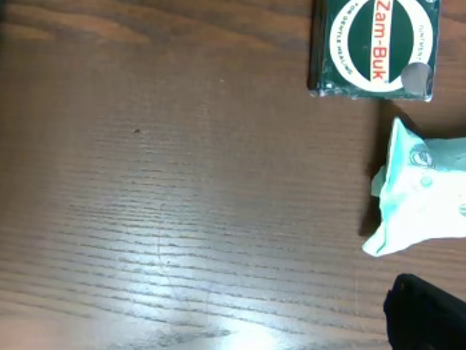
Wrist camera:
- Q: lateral offset of the green Zam-Buk tin @ [376, 21] from the end effector's fingertips. Measure in m.
- 0.110 m right
- How far forward is the green Zam-Buk tin @ [376, 21], measured from the fingertips along where the gripper points (m)?
- ~0.168 m
- To center the gripper's aim on the green Zam-Buk tin @ [376, 21], which vertical direction in the camera picture?
- up
